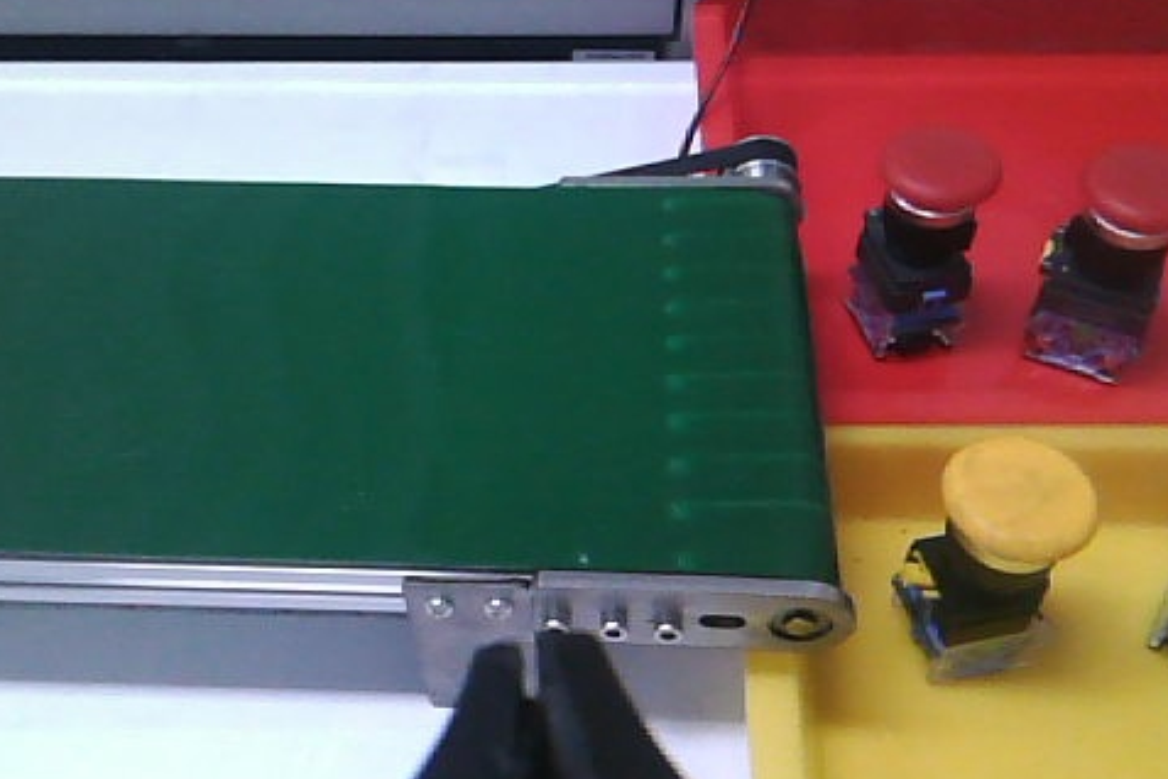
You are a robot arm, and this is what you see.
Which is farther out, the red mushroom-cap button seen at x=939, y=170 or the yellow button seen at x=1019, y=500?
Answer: red mushroom-cap button
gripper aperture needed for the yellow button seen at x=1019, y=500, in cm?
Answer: 3.6
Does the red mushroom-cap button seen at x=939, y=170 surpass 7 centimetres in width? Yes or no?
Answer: No
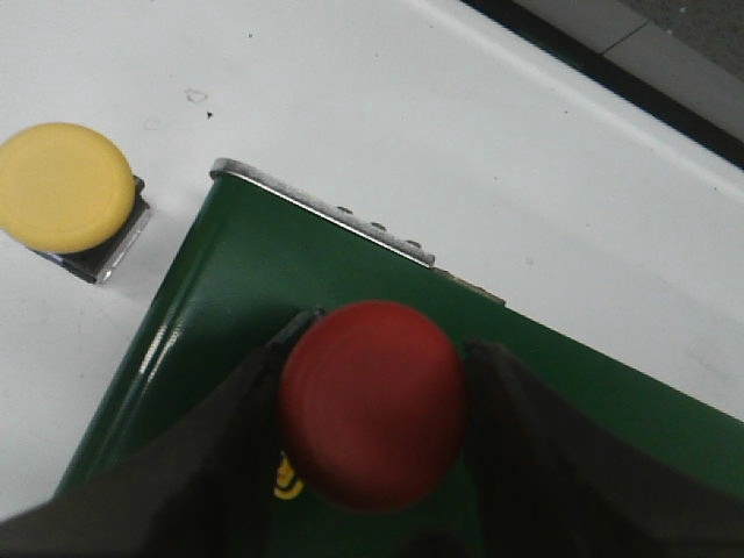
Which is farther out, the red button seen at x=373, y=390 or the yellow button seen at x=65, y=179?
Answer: yellow button
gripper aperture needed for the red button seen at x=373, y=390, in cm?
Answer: 3.6
